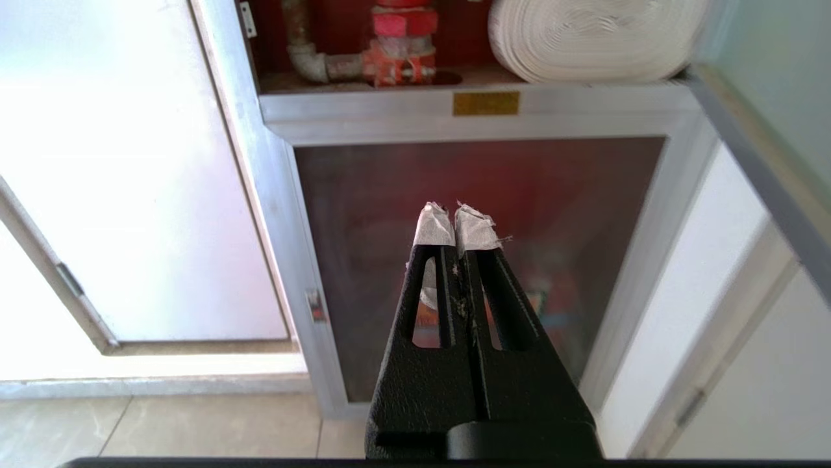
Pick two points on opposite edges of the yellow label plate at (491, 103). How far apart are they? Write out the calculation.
True size ~ 9.2 cm
Edges: (453, 104), (518, 103)
Size in pixels = sqrt((518 - 453)**2 + (104 - 103)**2) = 65 px
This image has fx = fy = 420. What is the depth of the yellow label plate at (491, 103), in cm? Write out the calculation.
Depth = focal length * true size / size in pixels = 420 * 9.2 / 65 = 59.4 cm
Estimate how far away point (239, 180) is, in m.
0.909
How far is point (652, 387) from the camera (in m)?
0.831
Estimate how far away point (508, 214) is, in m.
0.701
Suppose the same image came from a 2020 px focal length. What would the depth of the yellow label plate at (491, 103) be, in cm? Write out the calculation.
Depth = focal length * true size / size in pixels = 2020 * 9.2 / 65 = 285.9 cm
